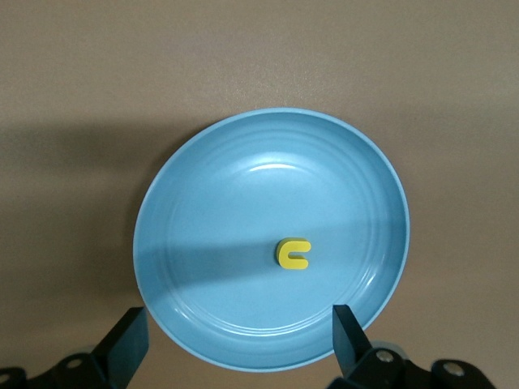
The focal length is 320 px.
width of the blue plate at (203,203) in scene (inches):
7.7
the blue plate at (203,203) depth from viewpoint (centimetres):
22.0
